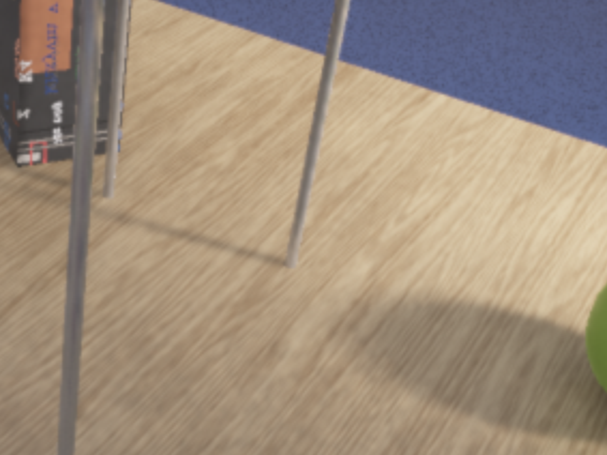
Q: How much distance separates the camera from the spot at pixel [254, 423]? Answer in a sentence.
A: That's 49.4 cm.
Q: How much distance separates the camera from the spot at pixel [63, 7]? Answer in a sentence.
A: That's 59.0 cm.
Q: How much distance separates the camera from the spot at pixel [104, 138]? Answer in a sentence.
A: That's 65.0 cm.
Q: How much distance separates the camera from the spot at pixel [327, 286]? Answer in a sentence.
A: That's 58.6 cm.
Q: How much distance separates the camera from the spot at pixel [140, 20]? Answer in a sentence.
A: That's 81.9 cm.
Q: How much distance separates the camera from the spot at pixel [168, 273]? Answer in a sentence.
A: That's 57.2 cm.
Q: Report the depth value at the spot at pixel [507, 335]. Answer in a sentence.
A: The depth is 57.7 cm.
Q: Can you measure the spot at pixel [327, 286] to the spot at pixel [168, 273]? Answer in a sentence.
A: That's roughly 8.1 cm.
